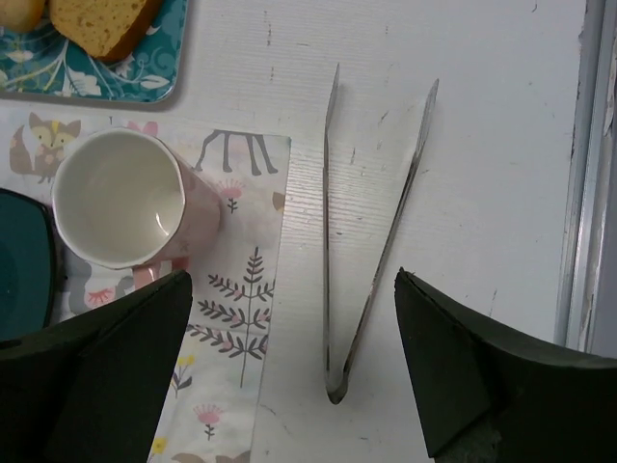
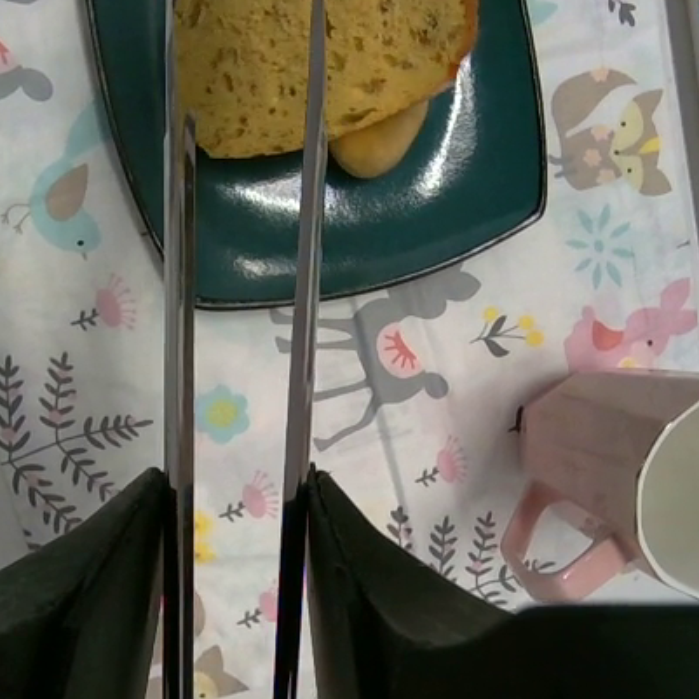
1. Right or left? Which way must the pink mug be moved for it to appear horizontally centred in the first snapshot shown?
Right.
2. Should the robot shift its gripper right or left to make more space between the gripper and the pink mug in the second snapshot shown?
Left.
